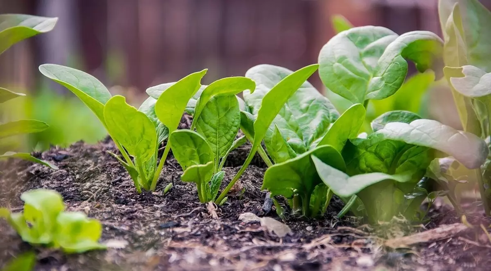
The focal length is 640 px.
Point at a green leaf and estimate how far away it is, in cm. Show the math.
Location: (375, 61)
Edge pixels: (319, 73), (442, 45)
Size in pixels = √((442 - 319)² + (73 - 45)²) = 126 px
True size ≈ 8.5 cm
Distance from the camera = focal length · true size / size in pixels = 640 · 8.5 / 126 = 43.2 cm
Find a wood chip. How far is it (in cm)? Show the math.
Location: (429, 236)
Edge pixels: (386, 245), (467, 227)
Size in pixels = √((467 - 386)² + (245 - 227)²) = 83 px
True size ≈ 4.7 cm
Distance from the camera = focal length · true size / size in pixels = 640 · 4.7 / 83 = 36.2 cm
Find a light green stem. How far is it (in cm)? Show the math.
Location: (160, 166)
Edge pixels: (151, 190), (170, 133)
Size in pixels = √((170 - 151)² + (190 - 133)²) = 60 px
True size ≈ 3.8 cm
Distance from the camera = focal length · true size / size in pixels = 640 · 3.8 / 60 = 40.5 cm
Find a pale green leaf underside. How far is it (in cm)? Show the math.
Location: (439, 139)
Edge pixels: (385, 125), (487, 153)
Size in pixels = √((487 - 385)² + (153 - 125)²) = 106 px
True size ≈ 5.8 cm
Distance from the camera = focal length · true size / size in pixels = 640 · 5.8 / 106 = 35.0 cm
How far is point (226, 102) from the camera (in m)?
0.395
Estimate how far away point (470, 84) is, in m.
0.358
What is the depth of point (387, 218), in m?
0.388
